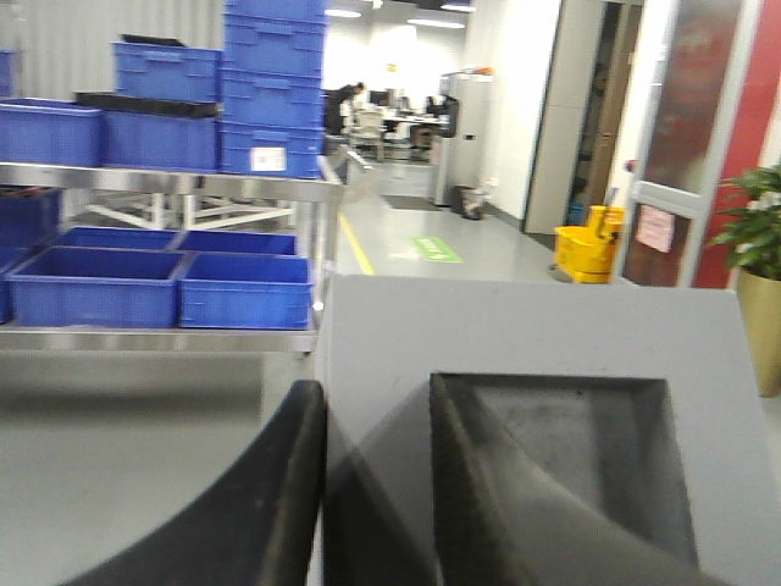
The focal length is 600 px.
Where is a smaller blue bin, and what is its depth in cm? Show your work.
Location: (250, 243)
Edges: (182, 239), (296, 245)
Apparent span = √((296 − 182)² + (245 − 239)²) = 114 px
Actual span ≈ 44.8 cm
Depth = focal length × actual span ÷ apparent span = 600 × 44.8 ÷ 114 = 235.8 cm
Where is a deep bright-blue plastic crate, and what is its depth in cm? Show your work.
Location: (248, 292)
Edges: (180, 289), (311, 293)
Apparent span = √((311 − 180)² + (293 − 289)²) = 131 px
Actual span ≈ 41.0 cm
Depth = focal length × actual span ÷ apparent span = 600 × 41.0 ÷ 131 = 187.8 cm
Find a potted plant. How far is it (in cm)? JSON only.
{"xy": [752, 235], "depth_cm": 269.1}
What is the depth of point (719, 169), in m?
3.002
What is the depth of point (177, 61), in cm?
177.8
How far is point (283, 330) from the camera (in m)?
1.996
